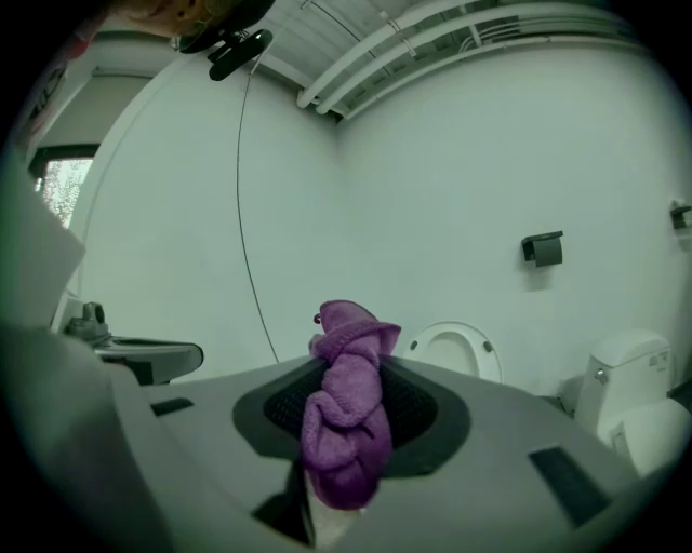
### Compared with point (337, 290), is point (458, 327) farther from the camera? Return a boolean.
False

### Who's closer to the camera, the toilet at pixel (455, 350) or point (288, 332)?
The toilet at pixel (455, 350)

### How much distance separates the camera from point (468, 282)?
Roughly 71 cm

